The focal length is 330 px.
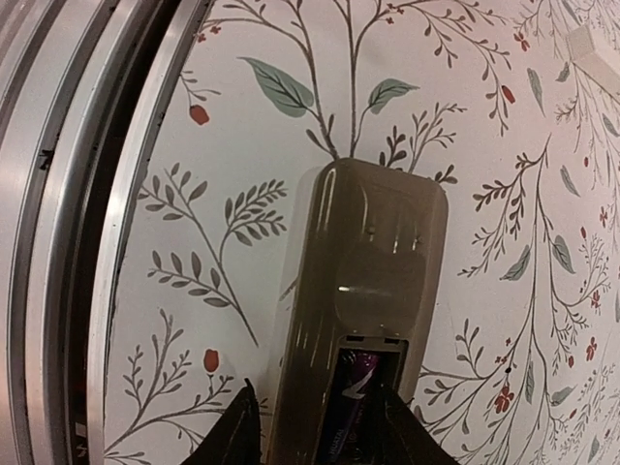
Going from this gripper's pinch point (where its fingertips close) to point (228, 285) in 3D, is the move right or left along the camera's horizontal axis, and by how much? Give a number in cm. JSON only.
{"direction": "left", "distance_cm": 3.0}

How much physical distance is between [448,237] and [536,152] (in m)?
0.083

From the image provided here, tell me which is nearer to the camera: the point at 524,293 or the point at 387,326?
the point at 387,326

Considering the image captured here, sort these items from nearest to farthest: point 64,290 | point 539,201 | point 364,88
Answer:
point 64,290 < point 364,88 < point 539,201

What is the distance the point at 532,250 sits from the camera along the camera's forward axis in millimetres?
146

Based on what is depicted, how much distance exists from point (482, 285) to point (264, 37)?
0.142 m

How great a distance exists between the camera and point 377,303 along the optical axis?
0.319 ft

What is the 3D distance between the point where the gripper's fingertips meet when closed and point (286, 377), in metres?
0.012

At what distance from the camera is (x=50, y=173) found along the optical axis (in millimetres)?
94

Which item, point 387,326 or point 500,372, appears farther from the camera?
point 500,372

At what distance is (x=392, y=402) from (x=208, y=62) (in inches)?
5.09

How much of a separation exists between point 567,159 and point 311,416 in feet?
0.656

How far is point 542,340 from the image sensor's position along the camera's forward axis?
5.76 inches

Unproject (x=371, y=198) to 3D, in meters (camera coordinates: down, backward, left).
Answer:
(-0.010, -0.100, -0.018)

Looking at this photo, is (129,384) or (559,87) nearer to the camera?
(129,384)

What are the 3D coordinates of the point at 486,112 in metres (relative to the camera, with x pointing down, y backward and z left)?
(-0.058, -0.142, -0.087)

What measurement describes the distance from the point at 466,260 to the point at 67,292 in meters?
0.162

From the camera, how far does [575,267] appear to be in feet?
0.514

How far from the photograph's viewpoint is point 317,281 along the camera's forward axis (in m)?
0.096

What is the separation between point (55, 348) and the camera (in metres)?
0.093

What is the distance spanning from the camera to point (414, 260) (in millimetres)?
101

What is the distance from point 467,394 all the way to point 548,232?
0.097 metres

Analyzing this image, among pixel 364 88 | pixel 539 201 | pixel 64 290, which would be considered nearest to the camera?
pixel 64 290

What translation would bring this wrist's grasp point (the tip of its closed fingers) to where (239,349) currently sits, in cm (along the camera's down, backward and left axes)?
(-1.1, -1.6, 2.7)

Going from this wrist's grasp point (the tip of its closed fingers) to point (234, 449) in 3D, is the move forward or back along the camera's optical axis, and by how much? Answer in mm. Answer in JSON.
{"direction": "back", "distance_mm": 29}

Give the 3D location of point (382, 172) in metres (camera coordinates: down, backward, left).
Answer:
(-0.018, -0.103, -0.022)

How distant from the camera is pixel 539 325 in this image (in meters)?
0.146
